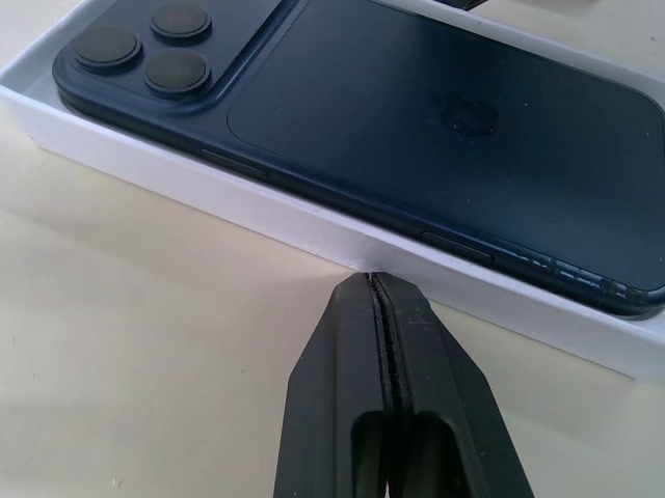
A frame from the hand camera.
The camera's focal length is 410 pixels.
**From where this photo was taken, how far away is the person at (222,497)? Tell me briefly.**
No person in view, so I can't say.

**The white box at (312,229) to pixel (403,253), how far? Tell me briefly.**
distance from the white box at (312,229) to pixel (403,253) is roughly 0.021 m

